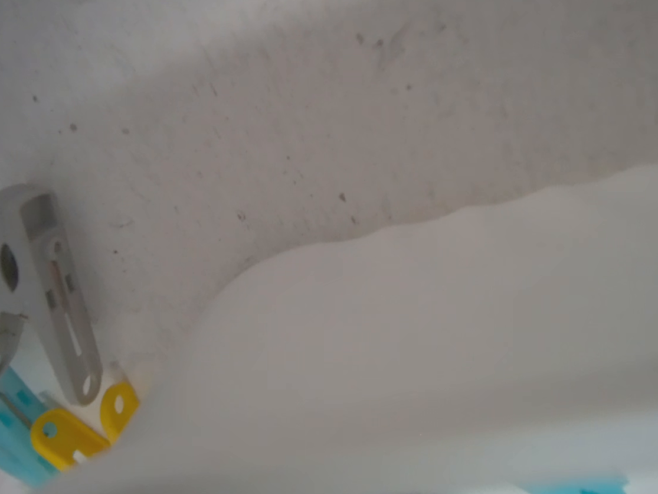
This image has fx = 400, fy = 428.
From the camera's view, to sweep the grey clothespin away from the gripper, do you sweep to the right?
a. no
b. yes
a.

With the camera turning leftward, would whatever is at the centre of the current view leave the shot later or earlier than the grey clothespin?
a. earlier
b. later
a.

